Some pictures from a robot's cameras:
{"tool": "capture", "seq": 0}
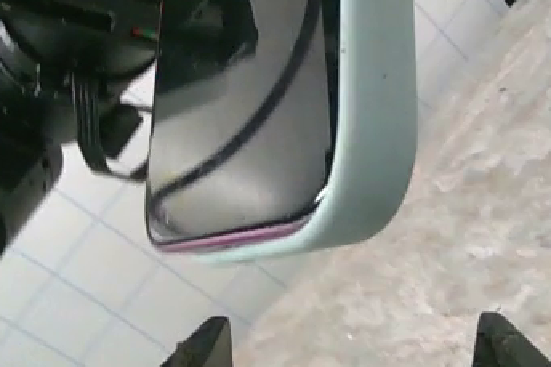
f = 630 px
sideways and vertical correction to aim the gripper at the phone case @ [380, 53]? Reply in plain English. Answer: To line the gripper up with the phone case @ [380, 53], it should move 0.003 metres right and 0.047 metres up.
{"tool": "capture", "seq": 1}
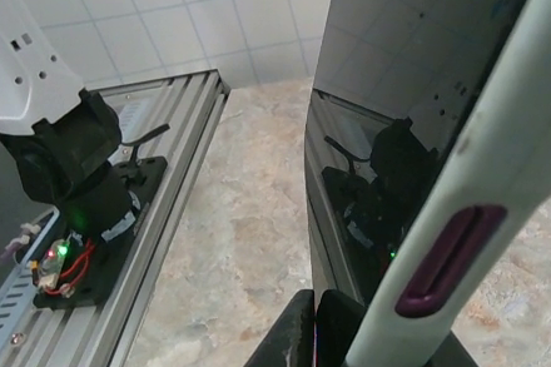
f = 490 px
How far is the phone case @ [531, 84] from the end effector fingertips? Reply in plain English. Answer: The straight-line distance between the gripper tips and the phone case @ [531, 84] is 0.067 metres.
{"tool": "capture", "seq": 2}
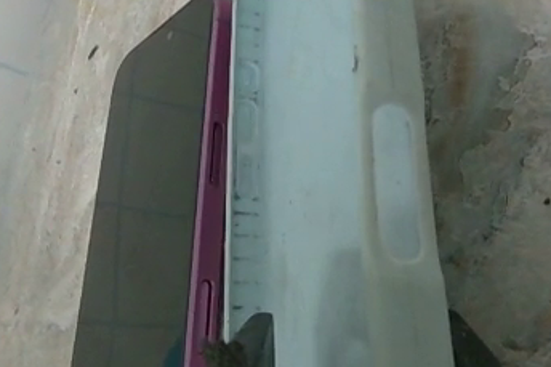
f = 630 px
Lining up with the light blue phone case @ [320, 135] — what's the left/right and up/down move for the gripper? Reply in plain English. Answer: Lining the jaws up with the light blue phone case @ [320, 135] requires a translation of 0.007 metres left and 0.015 metres up.
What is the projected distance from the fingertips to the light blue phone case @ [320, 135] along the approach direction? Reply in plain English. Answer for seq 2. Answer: The fingertips would come level with the light blue phone case @ [320, 135] after a forward move of 0.041 metres.
